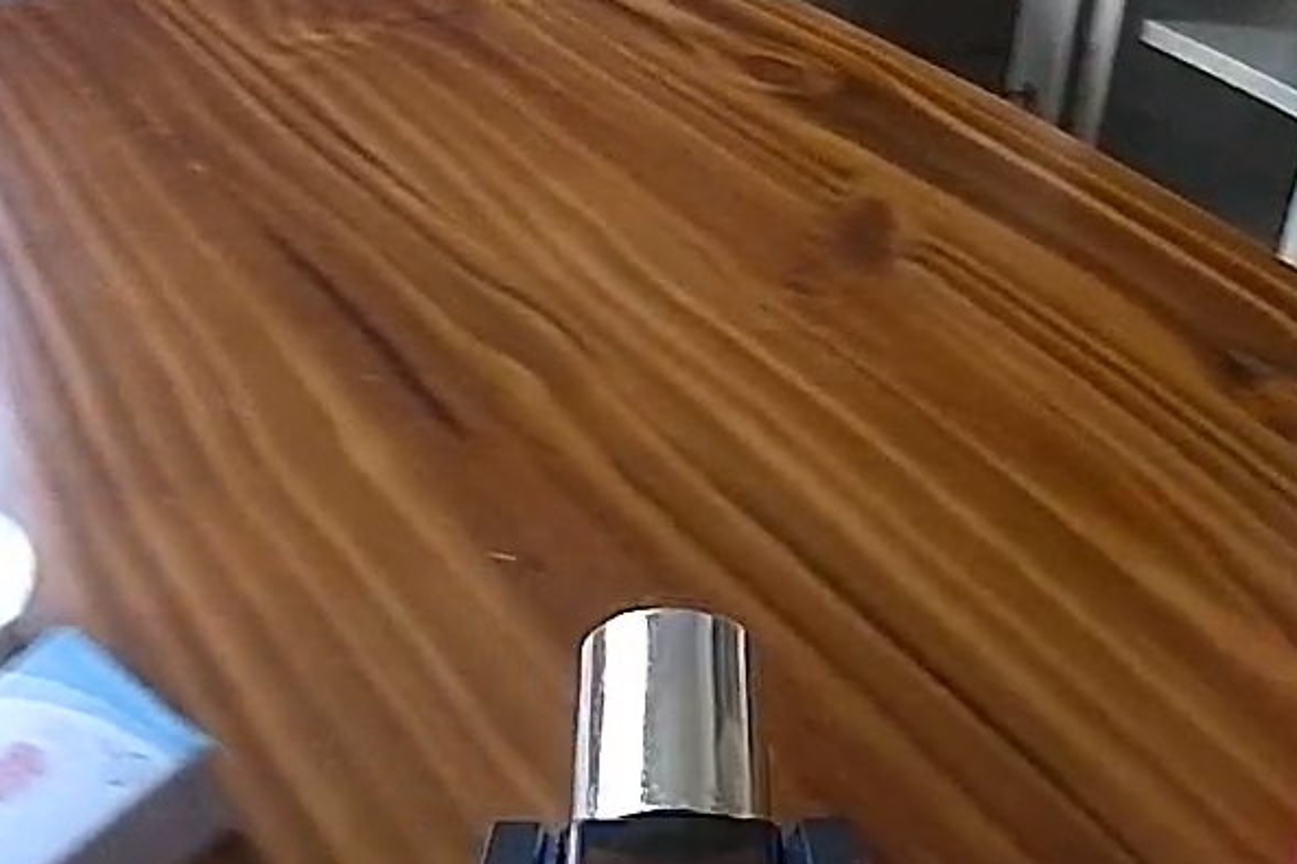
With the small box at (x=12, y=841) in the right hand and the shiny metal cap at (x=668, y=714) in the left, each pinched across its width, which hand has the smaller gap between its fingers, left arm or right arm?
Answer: Left arm
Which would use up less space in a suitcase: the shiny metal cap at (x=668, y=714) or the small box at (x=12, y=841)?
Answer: The shiny metal cap
